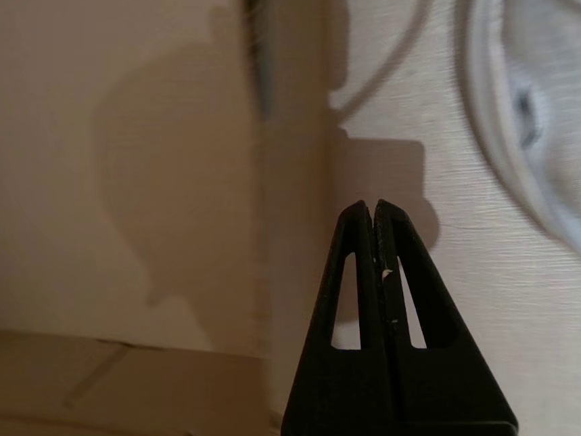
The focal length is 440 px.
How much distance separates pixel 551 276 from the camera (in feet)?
0.769

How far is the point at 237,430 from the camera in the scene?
0.763ft

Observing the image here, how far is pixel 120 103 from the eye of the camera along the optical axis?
275 mm

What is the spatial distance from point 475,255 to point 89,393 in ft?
0.808

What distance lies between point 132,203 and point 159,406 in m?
0.126

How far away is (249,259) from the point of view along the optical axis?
10.99 inches

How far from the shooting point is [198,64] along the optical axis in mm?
252

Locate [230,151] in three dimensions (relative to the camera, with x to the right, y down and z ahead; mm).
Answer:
(-34, -39, 261)

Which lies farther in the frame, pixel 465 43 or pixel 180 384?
pixel 180 384

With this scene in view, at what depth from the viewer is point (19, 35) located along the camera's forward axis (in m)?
0.282

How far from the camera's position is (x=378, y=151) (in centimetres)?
24.0

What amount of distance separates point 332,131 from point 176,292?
0.151 metres

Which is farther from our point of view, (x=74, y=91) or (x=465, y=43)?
(x=74, y=91)

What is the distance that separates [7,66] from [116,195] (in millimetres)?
102

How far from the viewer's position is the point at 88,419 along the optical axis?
0.252m

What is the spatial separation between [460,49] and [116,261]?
0.250 m

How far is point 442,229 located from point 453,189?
25 mm

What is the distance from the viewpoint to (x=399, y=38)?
0.721ft

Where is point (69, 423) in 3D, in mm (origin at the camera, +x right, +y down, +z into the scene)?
(-122, 115, 252)

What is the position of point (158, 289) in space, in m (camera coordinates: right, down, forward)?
(-0.088, 0.049, 0.303)
